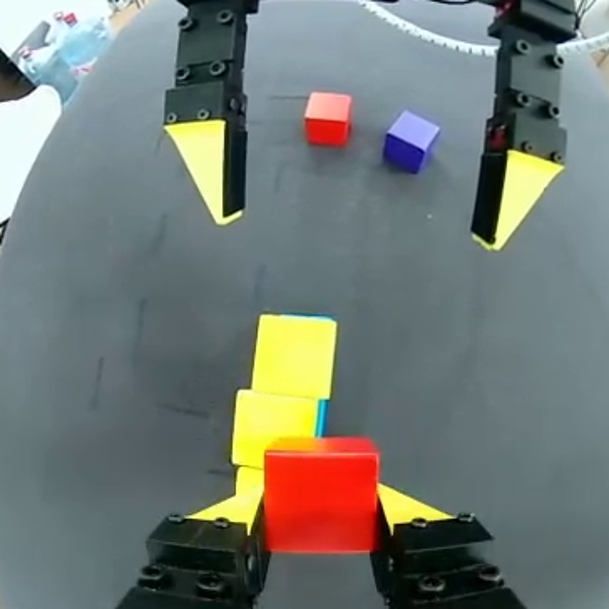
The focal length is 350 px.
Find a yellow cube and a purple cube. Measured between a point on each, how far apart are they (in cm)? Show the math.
Yellow cube: at (296, 347), depth ≈ 13.9 cm
Purple cube: at (412, 134), depth ≈ 20.6 cm
Difference across the image ≈ 16.9 cm
Depth difference = 20.6 − 13.9 = 6.7 cm
Total distance = √(difference across the image² + depth difference²) = √(16.9² + 6.7²) = 18.2 cm
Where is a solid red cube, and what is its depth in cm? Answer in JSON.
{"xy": [320, 477], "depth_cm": 9.5}
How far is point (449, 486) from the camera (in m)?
0.21
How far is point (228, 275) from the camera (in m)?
0.23
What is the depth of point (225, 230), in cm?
23.6
